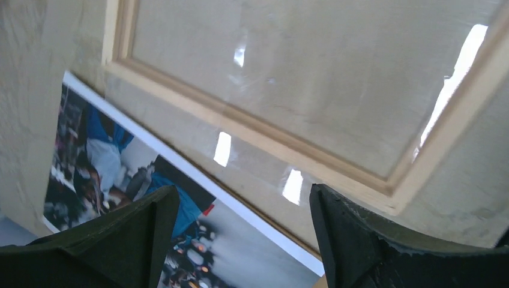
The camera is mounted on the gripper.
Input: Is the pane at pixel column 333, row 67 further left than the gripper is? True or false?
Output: False
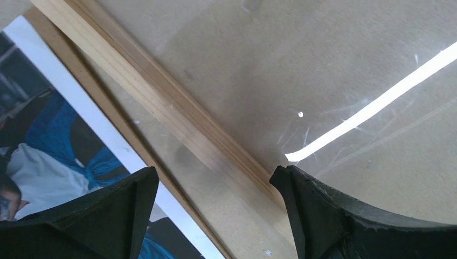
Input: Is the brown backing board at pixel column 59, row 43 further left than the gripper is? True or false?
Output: True
